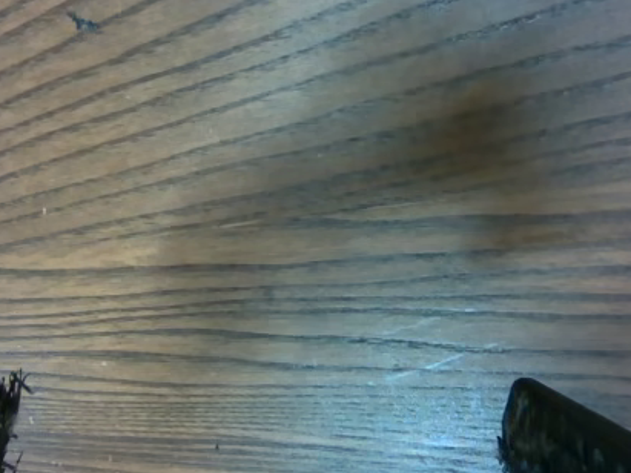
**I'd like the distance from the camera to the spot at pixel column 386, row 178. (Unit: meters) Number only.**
0.130

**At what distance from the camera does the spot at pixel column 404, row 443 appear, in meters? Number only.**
0.153

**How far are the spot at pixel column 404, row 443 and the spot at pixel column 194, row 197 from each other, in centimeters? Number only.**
9.5

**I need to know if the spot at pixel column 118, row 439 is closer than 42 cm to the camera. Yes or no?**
yes

